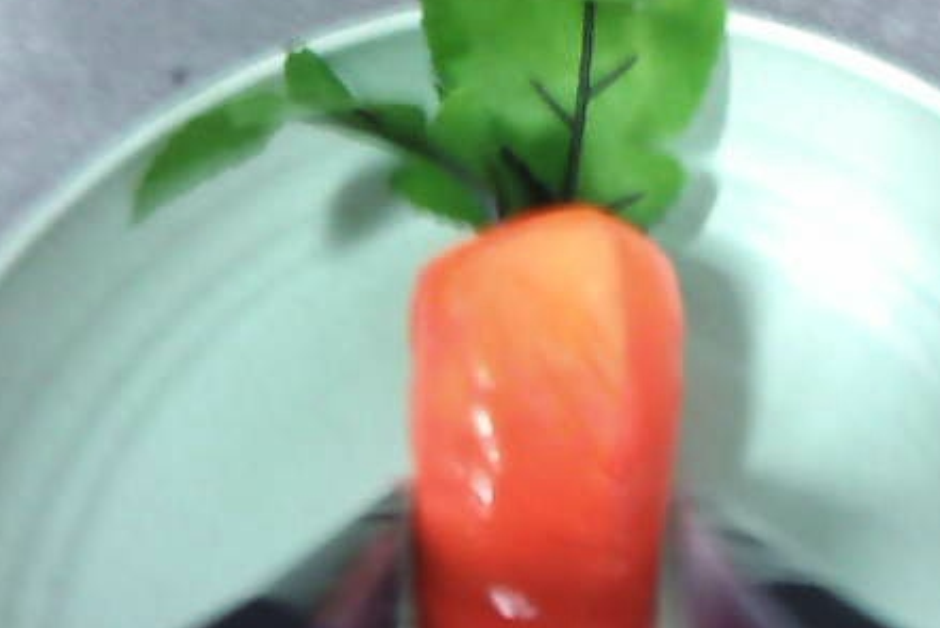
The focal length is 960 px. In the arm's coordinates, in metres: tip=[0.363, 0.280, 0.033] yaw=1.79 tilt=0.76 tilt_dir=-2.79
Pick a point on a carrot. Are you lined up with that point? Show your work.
Carrot: pixel (541, 433)
Spot straight below the gripper: (545, 508)
Gap right in the image ~ 0.002 m
Gap up in the image ~ 0.005 m
Image right, in the arm's axes = (cos(yaw), sin(yaw)) = (cos(1.79), sin(1.79)) = (-0.217, 0.976)
Image up, in the arm's axes = (-sin(yaw), cos(yaw)) = (-0.976, -0.217)
Move = gap right * image right + gap up * image up = 0.002 * (-0.217, 0.976) + 0.005 * (-0.976, -0.217) = (-0.005, 0.001) m
Target = tip + move = (0.363, 0.280) + (-0.005, 0.001) = (0.358, 0.281) m
Length of the move = sqrt((-0.005)**2 + 0.001**2) = 0.005 m
Lined up (within 0.02 m)? 0.005 < 0.02, so yes
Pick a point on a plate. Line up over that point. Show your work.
Plate: pixel (913, 350)
Spot straight below the gripper: (545, 508)
Gap right in the image ~ 0.056 m
Gap up in the image ~ 0.026 m
Image right, in the arm's axes = (cos(yaw), sin(yaw)) = (cos(1.79), sin(1.79)) = (-0.217, 0.976)
Image up, in the arm's axes = (-sin(yaw), cos(yaw)) = (-0.976, -0.217)
Move = gap right * image right + gap up * image up = 0.056 * (-0.217, 0.976) + 0.026 * (-0.976, -0.217) = (-0.038, 0.049) m
Target = tip + move = (0.363, 0.280) + (-0.038, 0.049) = (0.325, 0.329) m
Length of the move = sqrt((-0.038)**2 + 0.049**2) = 0.062 m
Already lined up (within 0.02 m)? 0.062 >= 0.02, so no
